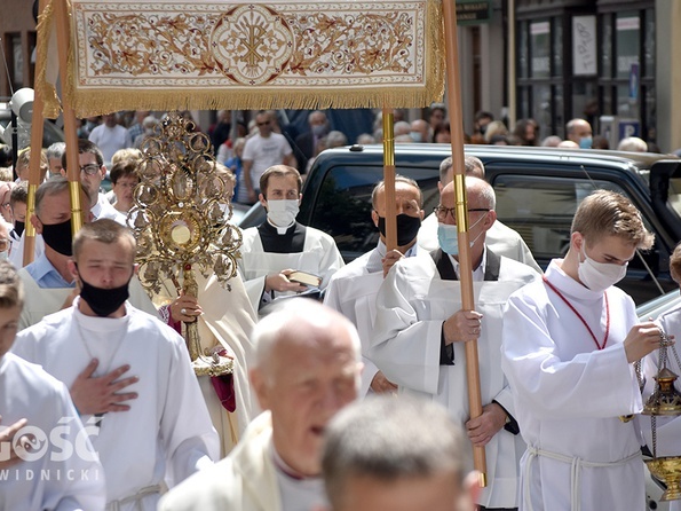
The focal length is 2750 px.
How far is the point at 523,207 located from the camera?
17816mm

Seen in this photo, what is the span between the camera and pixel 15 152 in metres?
19.7

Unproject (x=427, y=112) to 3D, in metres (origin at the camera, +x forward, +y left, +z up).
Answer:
(46.66, -1.48, 2.42)

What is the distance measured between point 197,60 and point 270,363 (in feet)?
18.6

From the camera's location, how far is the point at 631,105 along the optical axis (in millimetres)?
35979

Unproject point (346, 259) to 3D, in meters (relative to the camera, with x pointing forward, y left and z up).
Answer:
(18.78, -0.04, -0.03)

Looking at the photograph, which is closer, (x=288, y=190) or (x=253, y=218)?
(x=288, y=190)

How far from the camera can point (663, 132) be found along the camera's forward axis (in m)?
33.8

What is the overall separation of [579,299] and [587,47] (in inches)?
1128

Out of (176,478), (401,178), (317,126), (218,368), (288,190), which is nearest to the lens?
(176,478)

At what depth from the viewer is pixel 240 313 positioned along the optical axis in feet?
42.0

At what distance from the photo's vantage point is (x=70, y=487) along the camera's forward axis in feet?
26.2

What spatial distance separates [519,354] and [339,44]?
85.4 inches

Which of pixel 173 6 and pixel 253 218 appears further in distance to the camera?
pixel 253 218

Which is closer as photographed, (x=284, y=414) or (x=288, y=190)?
(x=284, y=414)

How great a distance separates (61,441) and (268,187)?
845cm

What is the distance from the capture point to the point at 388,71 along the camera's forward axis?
38.6 feet

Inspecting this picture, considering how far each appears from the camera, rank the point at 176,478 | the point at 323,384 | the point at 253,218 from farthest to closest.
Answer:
the point at 253,218, the point at 176,478, the point at 323,384

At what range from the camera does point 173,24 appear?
11.3 m

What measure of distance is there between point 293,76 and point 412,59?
0.56 meters

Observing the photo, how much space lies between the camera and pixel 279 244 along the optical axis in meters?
16.5

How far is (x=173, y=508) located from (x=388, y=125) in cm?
742

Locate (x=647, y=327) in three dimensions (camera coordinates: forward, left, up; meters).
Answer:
(9.38, -1.05, -0.24)
